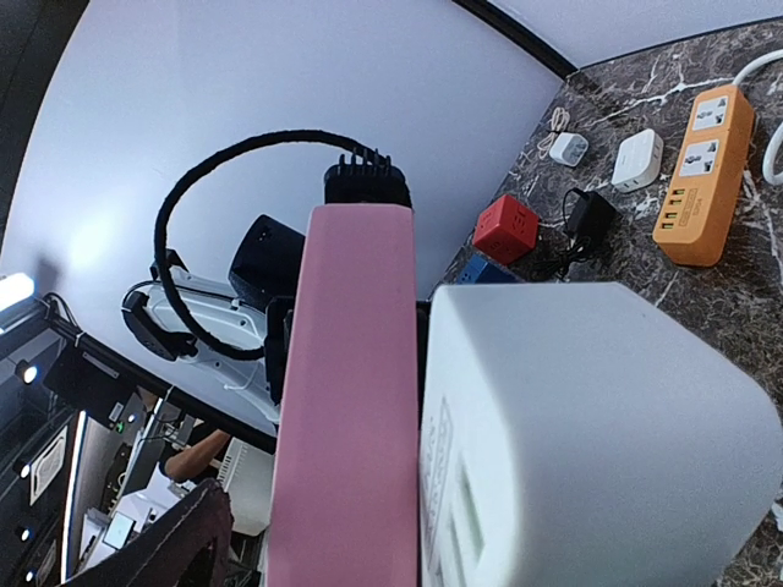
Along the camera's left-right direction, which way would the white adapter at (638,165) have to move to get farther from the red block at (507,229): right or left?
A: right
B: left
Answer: A
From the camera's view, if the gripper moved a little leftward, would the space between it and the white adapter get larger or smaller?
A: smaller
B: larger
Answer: B
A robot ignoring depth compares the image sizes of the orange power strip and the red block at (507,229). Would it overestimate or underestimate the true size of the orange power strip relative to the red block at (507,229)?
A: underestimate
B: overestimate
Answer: B
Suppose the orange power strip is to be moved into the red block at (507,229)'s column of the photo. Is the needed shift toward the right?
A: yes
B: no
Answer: B
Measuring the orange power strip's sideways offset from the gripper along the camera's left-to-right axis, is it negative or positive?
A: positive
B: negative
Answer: A
